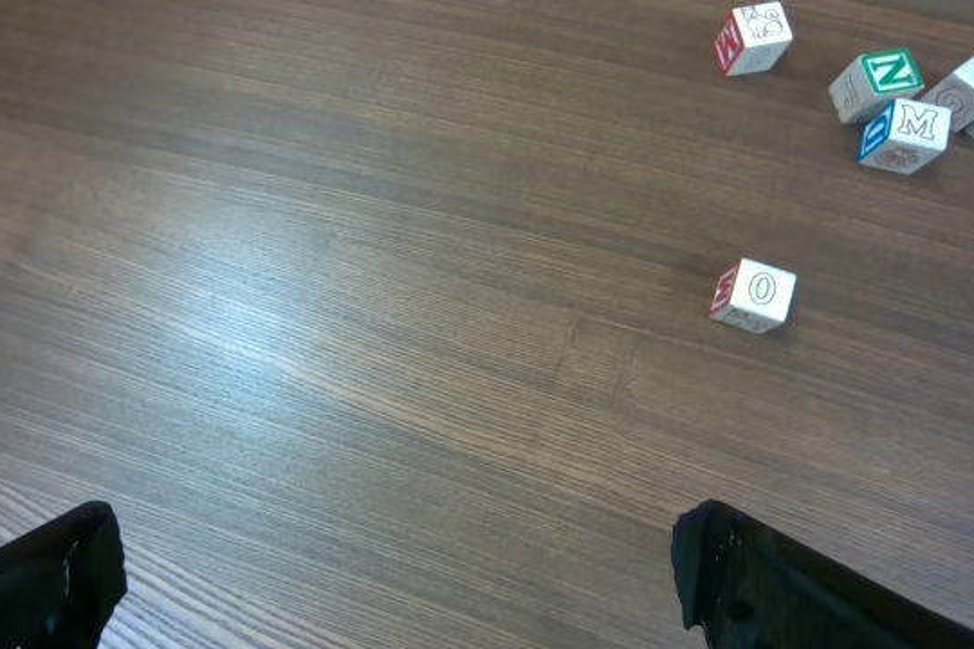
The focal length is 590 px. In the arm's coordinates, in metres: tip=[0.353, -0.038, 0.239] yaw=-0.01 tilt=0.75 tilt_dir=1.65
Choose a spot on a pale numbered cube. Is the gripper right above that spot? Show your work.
Pale numbered cube: at (906, 132)
Where the gripper would land: (439, 512)
Offset right in the picture ≈ 0.287 m
Offset up in the picture ≈ 0.224 m
Picture right, in the arm's axes = (cos(yaw), sin(yaw)) = (cos(-0.01), sin(-0.01)) = (1.000, -0.010)
Picture up, in the arm's axes = (-sin(yaw), cos(yaw)) = (0.010, 1.000)
Move = offset right · picture right + offset up · picture up = 0.287 · (1.000, -0.010) + 0.224 · (0.010, 1.000) = (0.289, 0.221) m
Target = tip + move = (0.353, -0.038) + (0.289, 0.221) = (0.642, 0.183) m
Distance to move = √(0.289² + 0.221²) = 0.364 m
Lined up (within 0.02 m)? 0.364 ≥ 0.02, so no
